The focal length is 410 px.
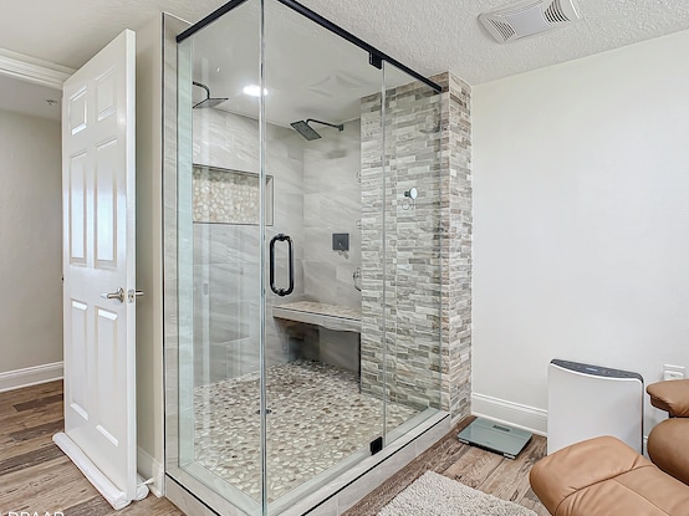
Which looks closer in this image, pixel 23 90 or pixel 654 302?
pixel 654 302

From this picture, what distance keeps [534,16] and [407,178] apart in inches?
45.3

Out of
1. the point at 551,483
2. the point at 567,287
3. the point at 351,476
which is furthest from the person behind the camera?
the point at 567,287

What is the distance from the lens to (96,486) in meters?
2.10

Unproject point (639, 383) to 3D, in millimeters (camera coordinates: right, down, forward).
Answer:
(1483, 629, 2079)

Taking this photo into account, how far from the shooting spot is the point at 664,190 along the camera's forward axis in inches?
87.8

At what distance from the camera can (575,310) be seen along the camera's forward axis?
8.38 feet

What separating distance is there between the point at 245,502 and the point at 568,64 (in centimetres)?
297

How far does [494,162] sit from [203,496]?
259 centimetres

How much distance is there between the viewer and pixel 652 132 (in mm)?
2257

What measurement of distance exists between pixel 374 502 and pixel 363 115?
2.22m

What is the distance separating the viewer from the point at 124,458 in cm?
198

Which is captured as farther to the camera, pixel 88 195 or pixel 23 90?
pixel 23 90

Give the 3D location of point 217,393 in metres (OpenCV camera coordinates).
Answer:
(-0.70, 0.74, 2.30)

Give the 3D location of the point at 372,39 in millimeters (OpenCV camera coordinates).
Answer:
(155, -1212, 2260)

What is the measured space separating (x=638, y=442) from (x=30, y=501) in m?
2.97

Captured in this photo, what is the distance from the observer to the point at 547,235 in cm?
264

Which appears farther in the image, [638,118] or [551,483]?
[638,118]

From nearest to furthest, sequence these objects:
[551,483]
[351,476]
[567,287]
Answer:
[551,483], [351,476], [567,287]

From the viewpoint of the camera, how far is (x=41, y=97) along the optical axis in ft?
10.0

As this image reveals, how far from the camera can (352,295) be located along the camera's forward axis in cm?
283

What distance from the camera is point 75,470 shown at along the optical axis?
2285 mm

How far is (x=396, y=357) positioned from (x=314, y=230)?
104 centimetres
